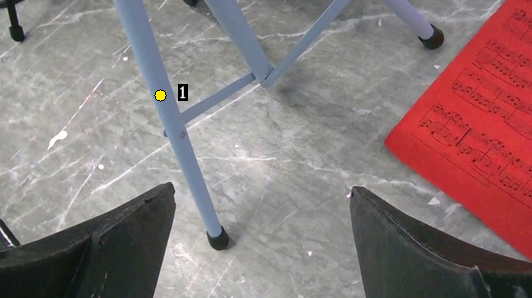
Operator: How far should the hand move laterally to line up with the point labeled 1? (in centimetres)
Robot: 6.3 cm left
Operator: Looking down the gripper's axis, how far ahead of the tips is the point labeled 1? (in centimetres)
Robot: 7.8 cm
